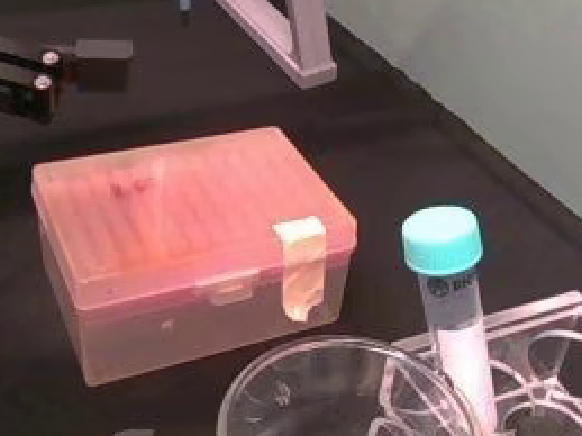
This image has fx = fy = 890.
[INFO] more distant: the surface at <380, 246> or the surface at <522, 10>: the surface at <522, 10>
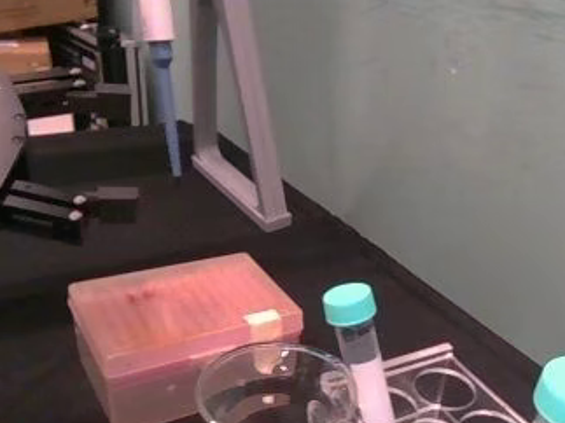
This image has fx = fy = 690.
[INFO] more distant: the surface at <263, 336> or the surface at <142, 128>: the surface at <142, 128>
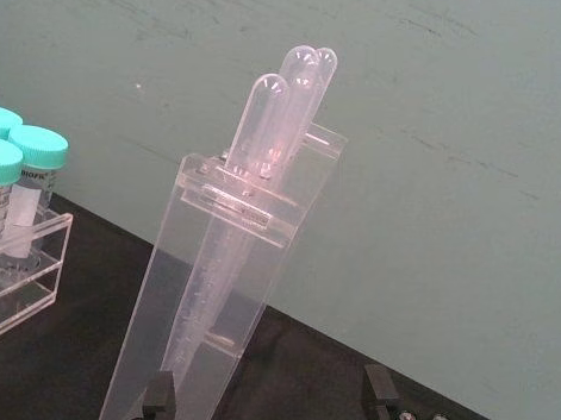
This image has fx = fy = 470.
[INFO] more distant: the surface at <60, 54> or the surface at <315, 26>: the surface at <60, 54>
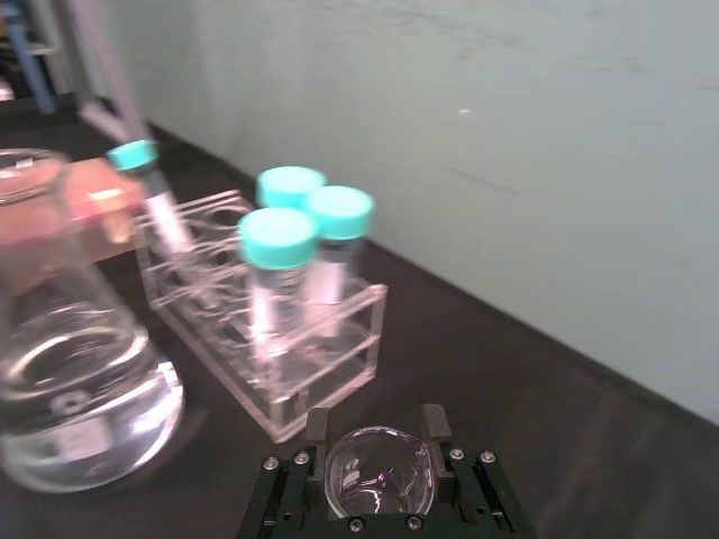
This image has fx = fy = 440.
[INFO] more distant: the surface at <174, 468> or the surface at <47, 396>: the surface at <174, 468>
